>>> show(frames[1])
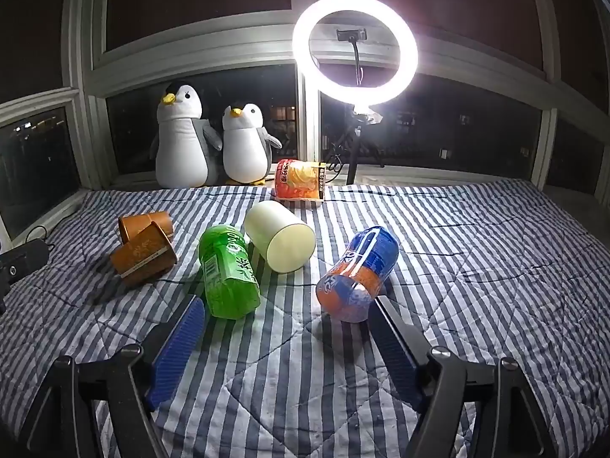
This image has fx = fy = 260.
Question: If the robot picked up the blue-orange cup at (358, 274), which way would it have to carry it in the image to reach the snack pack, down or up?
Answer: up

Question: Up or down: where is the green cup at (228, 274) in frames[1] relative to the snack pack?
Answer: down

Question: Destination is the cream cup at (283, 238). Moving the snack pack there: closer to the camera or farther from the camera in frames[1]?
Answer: closer

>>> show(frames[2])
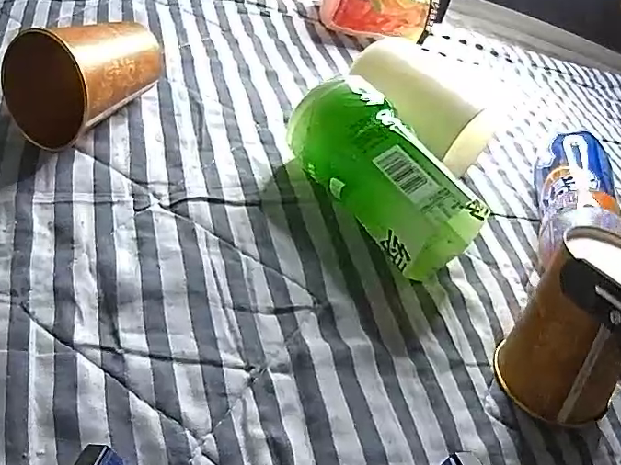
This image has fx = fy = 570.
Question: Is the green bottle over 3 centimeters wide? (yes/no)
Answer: yes

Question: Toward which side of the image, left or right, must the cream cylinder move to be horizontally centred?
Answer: left

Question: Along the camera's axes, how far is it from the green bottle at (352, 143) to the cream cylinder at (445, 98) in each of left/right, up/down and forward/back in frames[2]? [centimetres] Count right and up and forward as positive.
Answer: [6.7, 4.5, 3.8]

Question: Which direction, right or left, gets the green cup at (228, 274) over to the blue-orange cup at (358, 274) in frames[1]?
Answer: right

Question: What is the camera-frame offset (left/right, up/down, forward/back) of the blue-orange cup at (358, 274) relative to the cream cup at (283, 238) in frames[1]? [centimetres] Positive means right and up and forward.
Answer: [7.7, -3.4, -7.4]

